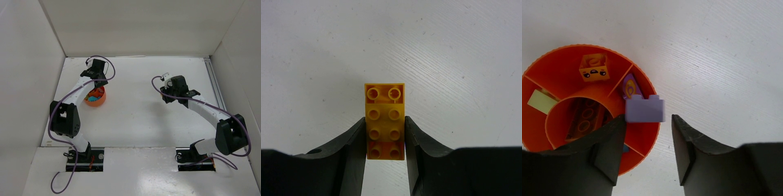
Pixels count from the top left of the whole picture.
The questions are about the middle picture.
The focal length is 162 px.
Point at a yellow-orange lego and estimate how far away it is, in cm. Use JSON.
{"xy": [384, 110], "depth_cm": 12.8}
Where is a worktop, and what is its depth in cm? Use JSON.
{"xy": [456, 49], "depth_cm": 22.8}
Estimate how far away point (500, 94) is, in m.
0.239
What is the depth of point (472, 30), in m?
0.225
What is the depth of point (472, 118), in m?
0.243
